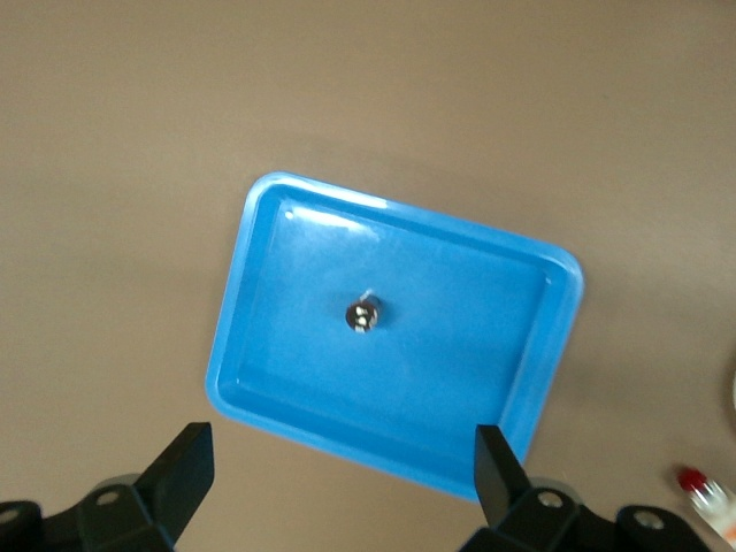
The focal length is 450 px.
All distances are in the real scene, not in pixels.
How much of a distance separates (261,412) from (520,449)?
0.27 m

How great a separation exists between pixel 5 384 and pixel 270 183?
0.42 metres

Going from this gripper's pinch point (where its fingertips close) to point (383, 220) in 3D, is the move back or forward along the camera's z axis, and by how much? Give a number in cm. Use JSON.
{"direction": "forward", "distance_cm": 28.2}

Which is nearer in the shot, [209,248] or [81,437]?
[209,248]

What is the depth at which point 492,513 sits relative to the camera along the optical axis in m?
0.12

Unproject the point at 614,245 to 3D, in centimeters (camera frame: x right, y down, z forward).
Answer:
(23.6, -3.4, 42.9)

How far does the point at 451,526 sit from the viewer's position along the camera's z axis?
1.580 ft

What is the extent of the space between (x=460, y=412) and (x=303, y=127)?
1.109 feet

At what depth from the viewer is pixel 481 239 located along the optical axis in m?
0.42

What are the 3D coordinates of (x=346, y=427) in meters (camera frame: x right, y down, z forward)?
(-0.027, 0.157, 0.478)

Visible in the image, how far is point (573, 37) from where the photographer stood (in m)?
0.41

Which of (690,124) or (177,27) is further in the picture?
(177,27)

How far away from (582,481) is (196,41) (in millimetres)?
609

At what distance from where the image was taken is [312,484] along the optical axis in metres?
0.50

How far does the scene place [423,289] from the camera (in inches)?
18.02

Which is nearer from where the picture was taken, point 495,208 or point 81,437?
point 495,208

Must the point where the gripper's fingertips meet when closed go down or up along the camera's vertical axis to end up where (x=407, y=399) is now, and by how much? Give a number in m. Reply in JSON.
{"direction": "down", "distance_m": 0.063}

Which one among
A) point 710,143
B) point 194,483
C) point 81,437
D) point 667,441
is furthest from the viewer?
point 81,437

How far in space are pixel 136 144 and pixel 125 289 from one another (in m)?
0.16

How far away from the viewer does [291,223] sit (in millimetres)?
468

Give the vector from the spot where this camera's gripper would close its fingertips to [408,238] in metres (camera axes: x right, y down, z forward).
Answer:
(0.048, -0.105, 0.290)

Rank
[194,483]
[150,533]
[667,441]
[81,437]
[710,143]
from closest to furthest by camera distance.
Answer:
[150,533]
[194,483]
[710,143]
[667,441]
[81,437]

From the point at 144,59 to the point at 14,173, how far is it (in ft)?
0.67

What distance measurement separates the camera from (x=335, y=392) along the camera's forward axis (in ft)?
1.58

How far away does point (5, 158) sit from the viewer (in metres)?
0.50

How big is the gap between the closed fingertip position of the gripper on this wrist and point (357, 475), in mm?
359

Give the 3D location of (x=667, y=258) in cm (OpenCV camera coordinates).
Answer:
(28.4, -2.2, 42.4)
